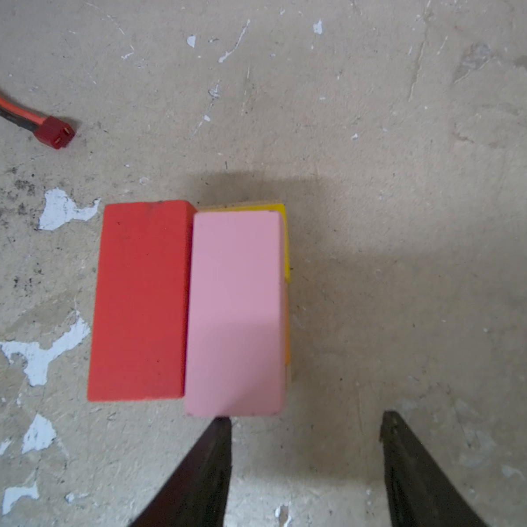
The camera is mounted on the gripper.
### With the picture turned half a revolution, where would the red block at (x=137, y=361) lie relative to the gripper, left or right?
right

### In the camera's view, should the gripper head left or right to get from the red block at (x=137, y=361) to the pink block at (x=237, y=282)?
right

